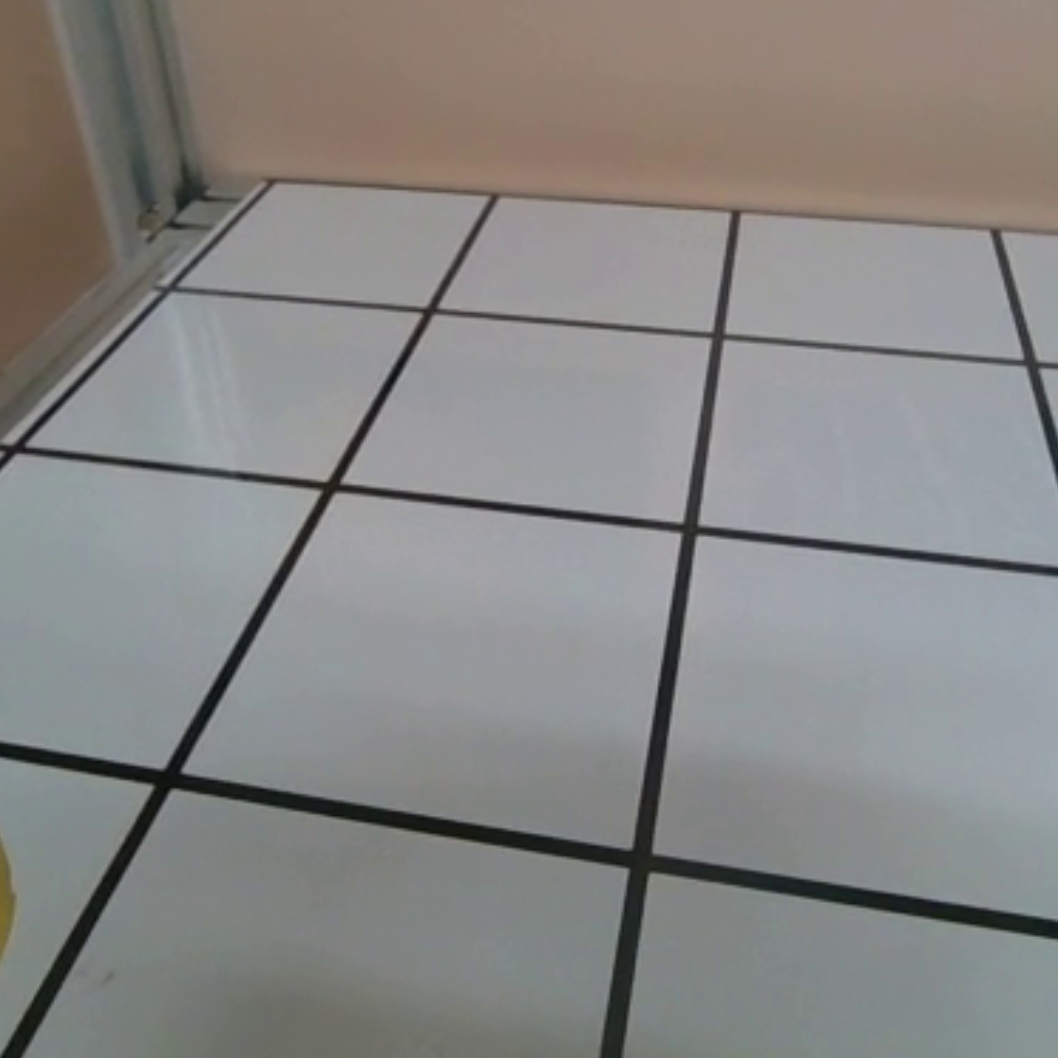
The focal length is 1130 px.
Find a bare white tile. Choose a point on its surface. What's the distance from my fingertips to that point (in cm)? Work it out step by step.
Where the fingertips would meet: pixel (555, 851), depth ≈ 9.4 cm
Bare white tile: pixel (282, 962), depth ≈ 20.1 cm
Ahead = object depth - fingertip depth = 20.1 - 9.4 = 10.7 cm
Right of the fingertips ≈ -4.8 cm
Down from the fingertips ≈ 6.0 cm
Total distance = sqrt(ahead^2 + right^2 + down^2) = sqrt(10.7^2 + (-4.8)^2 + 6.0^2) = 13.2 cm
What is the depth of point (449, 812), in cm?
22.6
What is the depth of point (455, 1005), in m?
0.19
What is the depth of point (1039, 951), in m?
0.20
